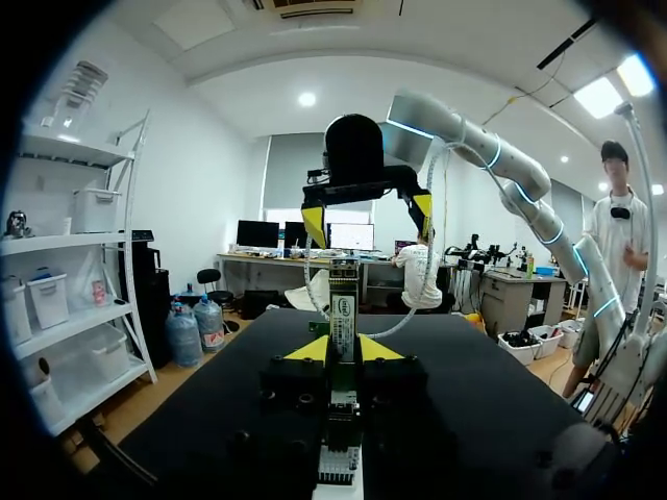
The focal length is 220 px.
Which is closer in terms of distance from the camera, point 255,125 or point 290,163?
point 255,125

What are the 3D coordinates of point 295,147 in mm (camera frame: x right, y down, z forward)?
(-726, -1634, 3002)

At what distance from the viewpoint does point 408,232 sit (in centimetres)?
296.0

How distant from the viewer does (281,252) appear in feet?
8.96

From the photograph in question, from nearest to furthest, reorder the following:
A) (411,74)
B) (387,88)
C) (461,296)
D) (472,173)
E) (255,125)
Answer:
(411,74) → (387,88) → (461,296) → (255,125) → (472,173)

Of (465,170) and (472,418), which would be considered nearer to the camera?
(472,418)

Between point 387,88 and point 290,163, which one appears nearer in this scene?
point 387,88

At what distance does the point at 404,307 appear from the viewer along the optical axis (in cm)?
207.1

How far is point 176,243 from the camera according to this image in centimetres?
170.5

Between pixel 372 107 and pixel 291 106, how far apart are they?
972 millimetres

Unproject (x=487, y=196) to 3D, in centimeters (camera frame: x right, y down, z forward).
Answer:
(223.6, -90.8, 279.2)

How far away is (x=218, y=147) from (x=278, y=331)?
8.717ft

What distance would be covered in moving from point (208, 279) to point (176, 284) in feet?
1.19

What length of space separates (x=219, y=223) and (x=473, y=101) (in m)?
3.29

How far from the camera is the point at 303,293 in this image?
2.08 meters

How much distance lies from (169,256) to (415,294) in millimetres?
2372

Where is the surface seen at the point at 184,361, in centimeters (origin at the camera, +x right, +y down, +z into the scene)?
(-117.1, 79.4, 116.5)

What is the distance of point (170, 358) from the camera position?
3.827 ft

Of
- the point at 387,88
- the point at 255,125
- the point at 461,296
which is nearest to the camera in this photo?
the point at 387,88

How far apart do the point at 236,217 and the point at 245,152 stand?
1.03 metres

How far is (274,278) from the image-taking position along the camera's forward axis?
2.92 m

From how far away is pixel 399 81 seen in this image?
1.57 metres

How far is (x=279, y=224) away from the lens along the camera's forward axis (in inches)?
113.50
